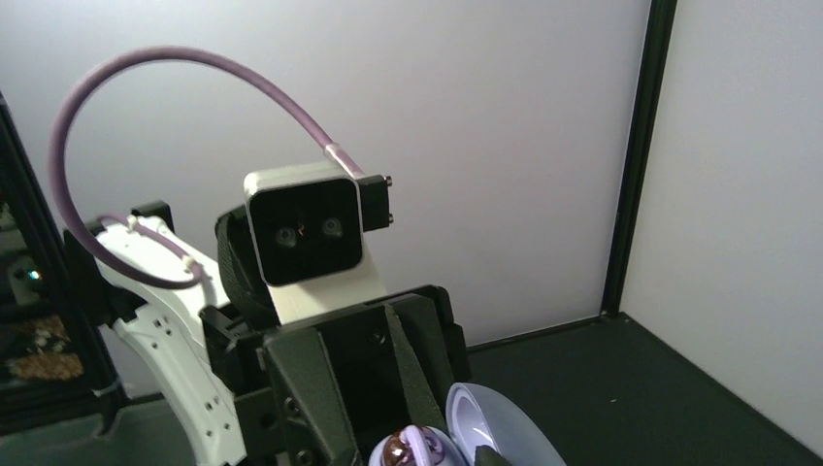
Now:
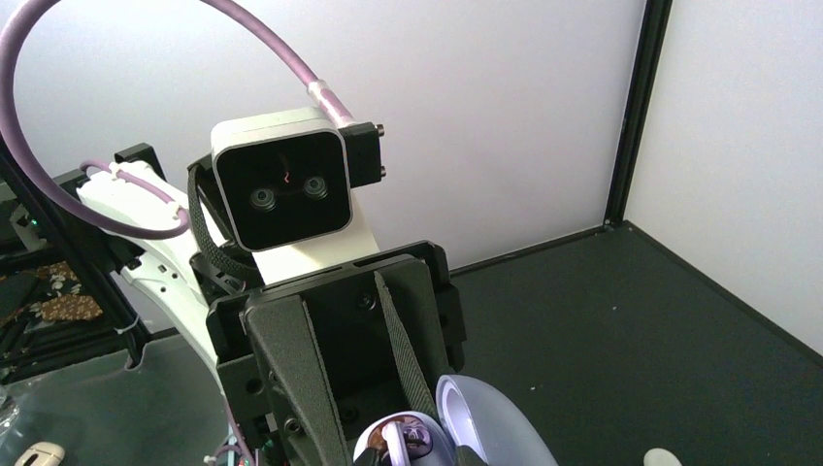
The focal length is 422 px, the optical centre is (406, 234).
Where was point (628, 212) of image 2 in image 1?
[624, 303]
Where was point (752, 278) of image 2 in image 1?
[752, 376]
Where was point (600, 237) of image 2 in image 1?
[596, 327]
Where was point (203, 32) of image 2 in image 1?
[231, 108]
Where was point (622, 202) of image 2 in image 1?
[618, 292]
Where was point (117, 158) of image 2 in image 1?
[134, 212]
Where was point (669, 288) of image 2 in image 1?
[668, 382]
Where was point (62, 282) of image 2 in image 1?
[46, 338]
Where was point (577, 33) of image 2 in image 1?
[572, 132]
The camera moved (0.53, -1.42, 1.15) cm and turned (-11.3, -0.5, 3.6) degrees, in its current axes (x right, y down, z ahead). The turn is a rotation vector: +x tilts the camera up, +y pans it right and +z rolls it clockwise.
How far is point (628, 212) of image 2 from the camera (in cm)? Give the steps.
Match in image 1: (624, 303)
Lens distortion: small
Without the rotation = (624, 303) rotated by (11.3, 0.5, -3.6) degrees = (628, 206)
Shift in y = 206 − 212 = -6 px, too small to triangulate
Depth by eye ≈ 93.6 cm
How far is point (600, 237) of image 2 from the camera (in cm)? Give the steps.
Match in image 1: (596, 327)
Lens distortion: small
Without the rotation = (596, 327) rotated by (11.3, 0.5, -3.6) degrees = (599, 231)
Shift in y = 231 − 237 = -6 px, too small to triangulate
Depth by eye ≈ 88.9 cm
